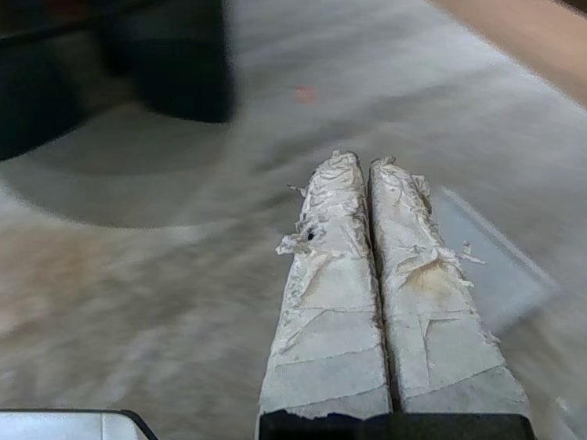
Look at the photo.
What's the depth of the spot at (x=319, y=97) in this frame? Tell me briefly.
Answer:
The spot at (x=319, y=97) sits 118.9 cm from the camera.
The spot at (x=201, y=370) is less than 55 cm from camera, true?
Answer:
Nope.
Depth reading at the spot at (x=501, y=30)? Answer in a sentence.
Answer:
As far as I can tell, the spot at (x=501, y=30) is 132.5 cm from the camera.
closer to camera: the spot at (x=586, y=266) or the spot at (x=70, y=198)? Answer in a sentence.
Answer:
Between the spot at (x=586, y=266) and the spot at (x=70, y=198), the lens is nearest to the spot at (x=586, y=266).
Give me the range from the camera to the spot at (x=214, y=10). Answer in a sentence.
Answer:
In camera coordinates, the spot at (x=214, y=10) has a depth of 92.3 cm.
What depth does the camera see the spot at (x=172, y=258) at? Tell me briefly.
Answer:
The depth of the spot at (x=172, y=258) is 92.1 cm.
